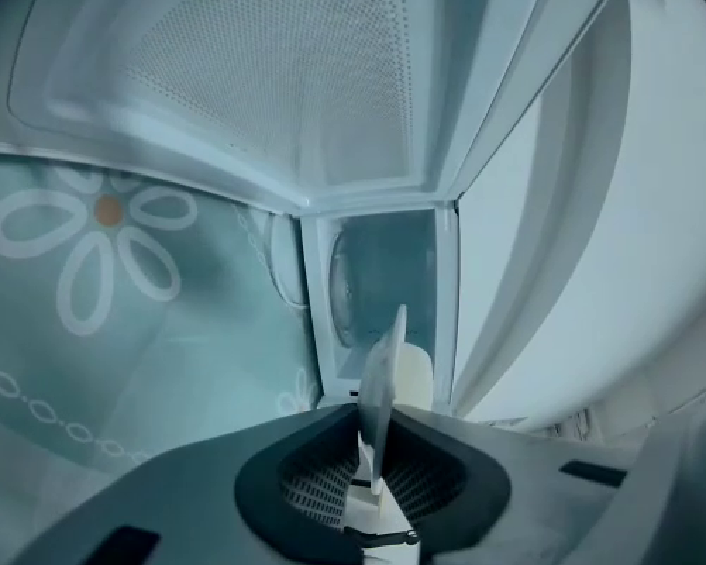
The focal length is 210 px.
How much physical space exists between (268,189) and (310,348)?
28.3 cm

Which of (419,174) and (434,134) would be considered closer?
(434,134)

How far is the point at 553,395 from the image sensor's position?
3.715ft

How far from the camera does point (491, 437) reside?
0.185ft

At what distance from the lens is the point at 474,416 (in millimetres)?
1549

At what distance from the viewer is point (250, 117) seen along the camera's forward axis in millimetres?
110

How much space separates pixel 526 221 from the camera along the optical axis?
1.924 feet

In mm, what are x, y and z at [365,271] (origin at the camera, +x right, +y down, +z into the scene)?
(34, -31, 571)

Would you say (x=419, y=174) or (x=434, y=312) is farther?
(x=434, y=312)

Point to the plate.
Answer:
(379, 369)

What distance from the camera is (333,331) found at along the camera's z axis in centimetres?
37.5

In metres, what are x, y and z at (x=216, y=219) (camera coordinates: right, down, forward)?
(-0.144, -0.069, 0.204)

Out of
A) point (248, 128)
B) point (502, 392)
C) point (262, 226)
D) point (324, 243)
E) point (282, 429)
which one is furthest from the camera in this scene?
point (502, 392)

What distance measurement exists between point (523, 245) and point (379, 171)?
0.732 meters

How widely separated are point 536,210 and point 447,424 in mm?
798

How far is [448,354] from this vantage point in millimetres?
308

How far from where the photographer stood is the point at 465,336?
40.88 inches

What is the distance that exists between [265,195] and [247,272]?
9.4cm
